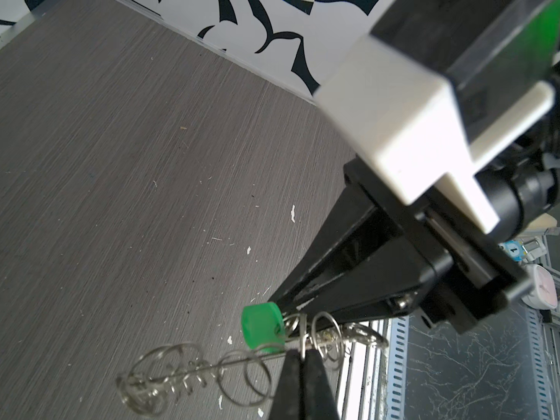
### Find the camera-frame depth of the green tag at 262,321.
about 13.0 centimetres

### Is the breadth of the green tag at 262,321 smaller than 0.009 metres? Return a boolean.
false

